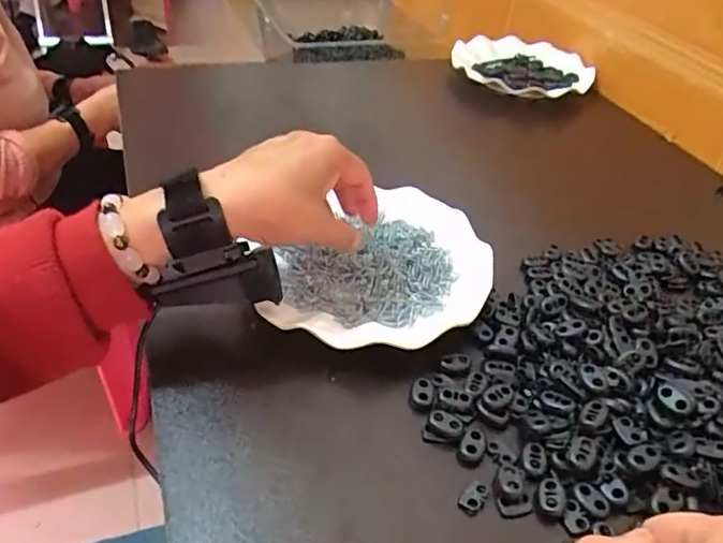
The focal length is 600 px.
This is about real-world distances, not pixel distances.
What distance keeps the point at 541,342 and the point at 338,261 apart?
15.4cm

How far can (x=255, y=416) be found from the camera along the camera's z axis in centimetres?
35.1

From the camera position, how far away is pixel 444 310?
0.407 m

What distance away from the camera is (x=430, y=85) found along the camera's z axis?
0.746 m

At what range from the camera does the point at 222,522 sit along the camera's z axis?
299mm

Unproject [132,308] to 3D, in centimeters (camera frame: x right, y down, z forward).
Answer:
(-13.3, 2.2, 34.7)

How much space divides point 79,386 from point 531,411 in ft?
3.547

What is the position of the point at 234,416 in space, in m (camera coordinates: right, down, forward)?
(-0.074, 0.084, 0.346)

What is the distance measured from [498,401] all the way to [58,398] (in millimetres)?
1100

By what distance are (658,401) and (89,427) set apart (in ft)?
3.686

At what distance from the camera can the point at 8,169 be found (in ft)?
2.586

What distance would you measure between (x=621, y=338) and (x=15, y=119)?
85.4 centimetres

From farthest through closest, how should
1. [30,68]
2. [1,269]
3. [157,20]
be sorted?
[157,20]
[30,68]
[1,269]

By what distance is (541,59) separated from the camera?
0.793 m

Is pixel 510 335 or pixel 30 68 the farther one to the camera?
pixel 30 68

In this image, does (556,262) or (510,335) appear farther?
(556,262)

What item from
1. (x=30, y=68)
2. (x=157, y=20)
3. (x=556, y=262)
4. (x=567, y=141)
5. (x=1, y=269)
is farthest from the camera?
(x=157, y=20)

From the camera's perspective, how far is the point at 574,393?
357mm

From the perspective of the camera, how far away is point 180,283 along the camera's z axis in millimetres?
357

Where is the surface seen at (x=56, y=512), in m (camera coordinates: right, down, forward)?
(-0.543, 0.428, 1.061)

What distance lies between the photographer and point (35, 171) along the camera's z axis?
0.818 metres

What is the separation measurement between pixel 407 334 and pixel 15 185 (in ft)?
2.177
